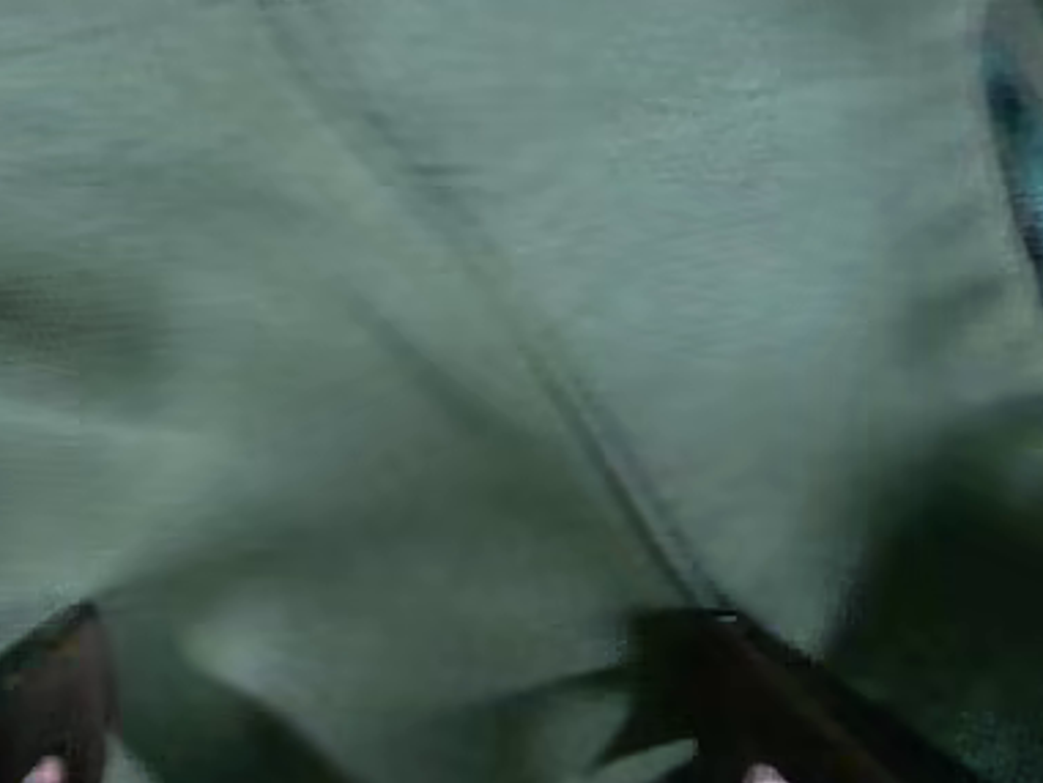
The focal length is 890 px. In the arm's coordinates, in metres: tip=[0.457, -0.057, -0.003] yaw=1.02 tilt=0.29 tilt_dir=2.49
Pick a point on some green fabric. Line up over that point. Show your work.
Green fabric: at (294, 245)
Where the gripper would land: (417, 628)
Error right in the image ≈ -0.013 m
Error up in the image ≈ 0.042 m
Image right, in the arm's axes = (cos(yaw), sin(yaw)) = (cos(1.02), sin(1.02)) = (0.523, 0.852)
Image up, in the arm's axes = (-sin(yaw), cos(yaw)) = (-0.852, 0.523)
Move = error right × image right + error up × image up = -0.013 × (0.523, 0.852) + 0.042 × (-0.852, 0.523) = (-0.043, 0.011) m
New position = tip + move = (0.457, -0.057) + (-0.043, 0.011) = (0.414, -0.046) m
Length of the move = √((-0.043)² + 0.011²) = 0.044 m
Already lined up (within 0.02 m)? 0.044 ≥ 0.02, so no
